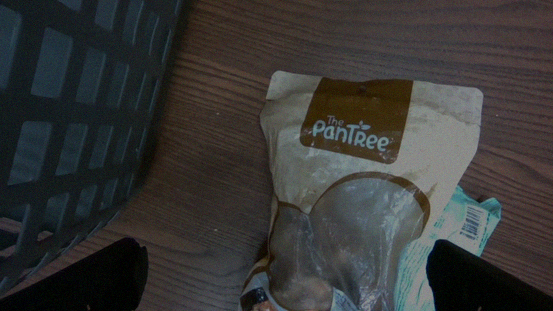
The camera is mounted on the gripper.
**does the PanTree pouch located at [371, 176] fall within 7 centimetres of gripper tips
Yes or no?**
no

